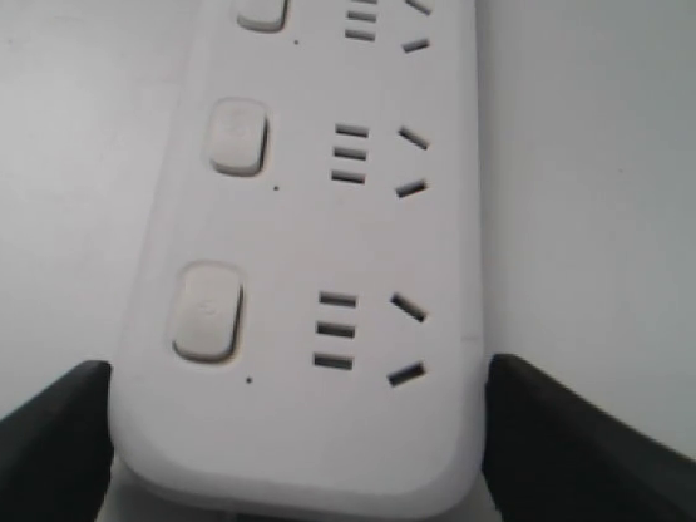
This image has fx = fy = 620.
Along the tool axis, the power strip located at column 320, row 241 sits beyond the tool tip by 0.018 m.
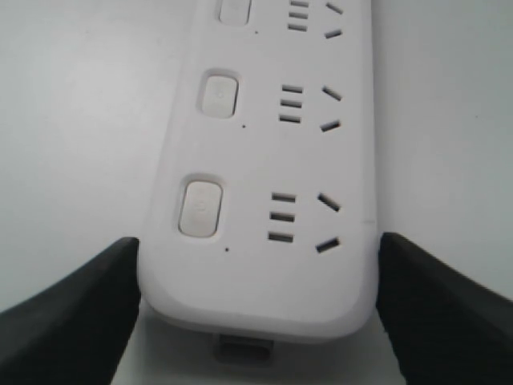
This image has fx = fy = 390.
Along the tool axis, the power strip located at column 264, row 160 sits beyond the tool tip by 0.018 m.
